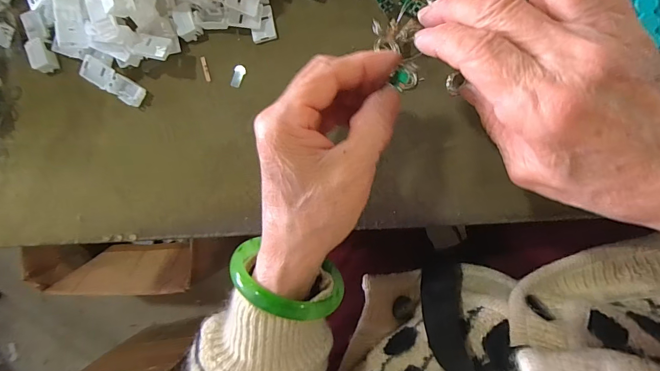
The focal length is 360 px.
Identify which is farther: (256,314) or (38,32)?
(38,32)

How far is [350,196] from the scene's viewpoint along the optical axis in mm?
187

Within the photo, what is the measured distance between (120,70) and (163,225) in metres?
0.137

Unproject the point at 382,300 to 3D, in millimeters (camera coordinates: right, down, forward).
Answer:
(46, 101, 321)

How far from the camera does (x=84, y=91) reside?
307mm

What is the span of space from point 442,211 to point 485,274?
0.097 m

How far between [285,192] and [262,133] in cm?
3.2

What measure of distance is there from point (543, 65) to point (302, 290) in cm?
17.1

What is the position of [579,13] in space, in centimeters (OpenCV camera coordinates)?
(10.5, -7.3, 15.6)

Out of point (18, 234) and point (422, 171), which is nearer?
point (422, 171)

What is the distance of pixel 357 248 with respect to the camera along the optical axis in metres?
0.345

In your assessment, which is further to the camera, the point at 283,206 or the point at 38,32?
the point at 38,32

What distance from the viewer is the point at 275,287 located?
0.669ft

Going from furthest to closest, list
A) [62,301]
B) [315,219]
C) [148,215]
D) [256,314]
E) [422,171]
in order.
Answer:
[62,301] > [148,215] > [422,171] > [256,314] > [315,219]

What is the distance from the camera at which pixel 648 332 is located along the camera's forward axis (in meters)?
0.263

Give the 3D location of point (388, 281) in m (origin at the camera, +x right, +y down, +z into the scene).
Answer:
(0.052, 0.087, 0.330)

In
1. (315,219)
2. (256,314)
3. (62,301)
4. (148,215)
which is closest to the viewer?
(315,219)

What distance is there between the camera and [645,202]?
6.16 inches

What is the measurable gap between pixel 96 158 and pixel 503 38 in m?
0.321

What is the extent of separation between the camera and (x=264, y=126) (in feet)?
0.589

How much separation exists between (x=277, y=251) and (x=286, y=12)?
197 mm

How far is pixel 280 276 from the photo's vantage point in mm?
201

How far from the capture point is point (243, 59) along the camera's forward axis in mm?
289
